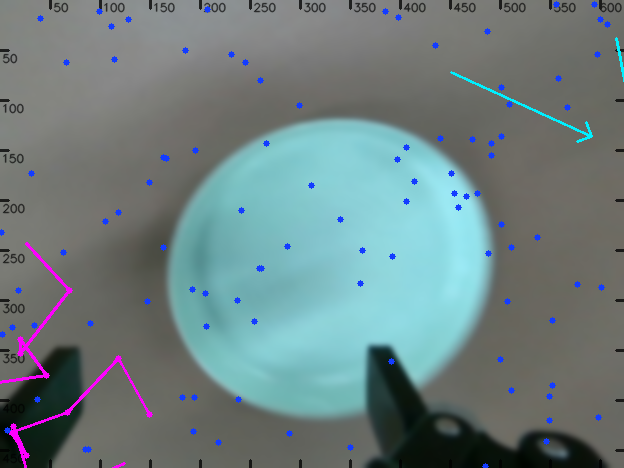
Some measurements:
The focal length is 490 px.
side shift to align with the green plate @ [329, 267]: 0.056 m right.
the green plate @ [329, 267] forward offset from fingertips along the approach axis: 0.137 m.
